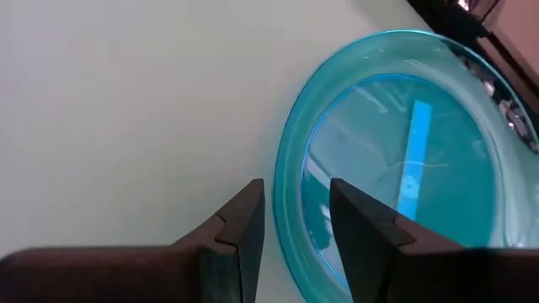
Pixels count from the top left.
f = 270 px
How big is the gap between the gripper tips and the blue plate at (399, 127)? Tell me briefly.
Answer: From the end effector fingertips to the blue plate at (399, 127) it is 7.0 centimeters.
